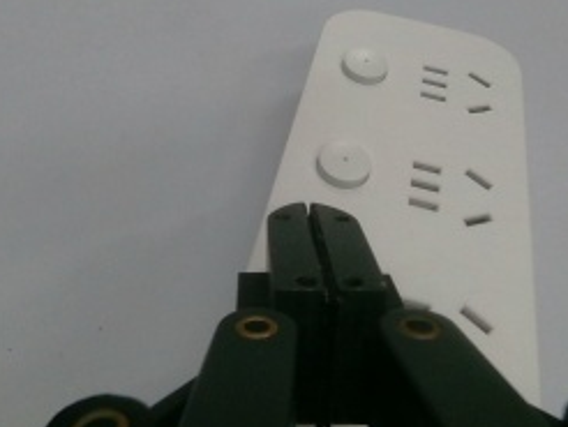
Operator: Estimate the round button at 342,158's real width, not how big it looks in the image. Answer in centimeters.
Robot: 1.4 centimetres
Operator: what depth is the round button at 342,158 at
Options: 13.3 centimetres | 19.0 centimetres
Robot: 13.3 centimetres
